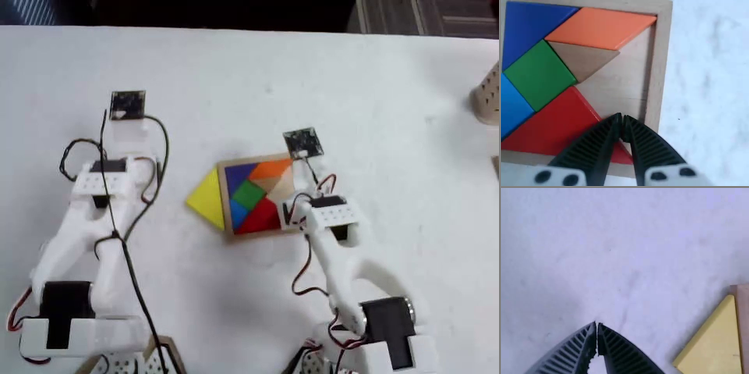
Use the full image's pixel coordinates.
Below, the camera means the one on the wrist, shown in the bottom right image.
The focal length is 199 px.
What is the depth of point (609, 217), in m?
0.158
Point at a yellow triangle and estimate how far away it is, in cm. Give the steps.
Location: (713, 355)
Edge pixels: (680, 351), (739, 346)
Apparent span = sqrt((739 - 680)**2 + (351 - 346)**2) = 59 px
Physical span ~ 4.4 cm
Depth = focal length * physical span / apparent span = 199 * 4.4 / 59 = 14.8 cm
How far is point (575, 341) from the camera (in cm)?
10.9
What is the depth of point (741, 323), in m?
0.151
